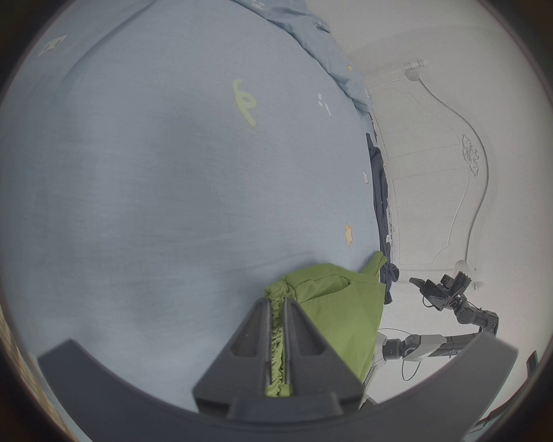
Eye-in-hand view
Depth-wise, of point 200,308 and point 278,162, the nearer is point 200,308.
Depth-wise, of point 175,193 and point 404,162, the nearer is point 175,193.
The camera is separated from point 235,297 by 8.8cm.
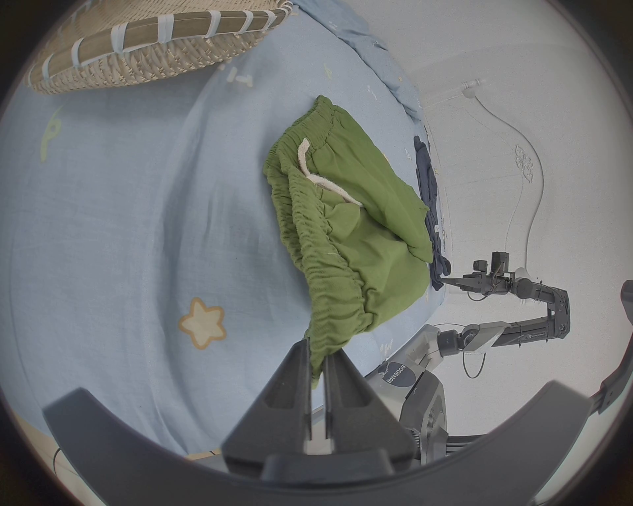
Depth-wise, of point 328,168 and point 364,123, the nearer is point 328,168.
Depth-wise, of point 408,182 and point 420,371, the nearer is point 420,371.
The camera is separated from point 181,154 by 9.7cm.
